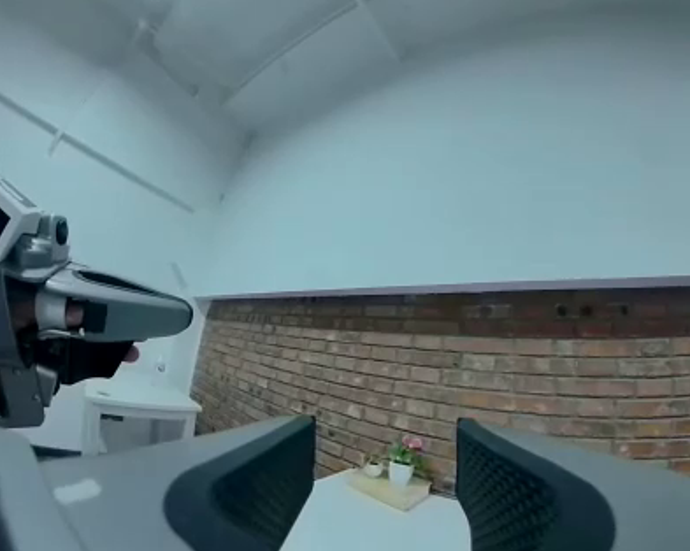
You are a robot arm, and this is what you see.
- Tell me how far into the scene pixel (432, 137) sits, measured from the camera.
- 1.05 metres
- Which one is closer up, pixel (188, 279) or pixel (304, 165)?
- pixel (304, 165)
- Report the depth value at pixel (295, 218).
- 1.46 metres
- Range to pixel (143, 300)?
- 0.16 metres
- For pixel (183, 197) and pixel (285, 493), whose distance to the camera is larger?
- pixel (183, 197)
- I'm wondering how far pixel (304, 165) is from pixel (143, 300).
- 1.63 metres
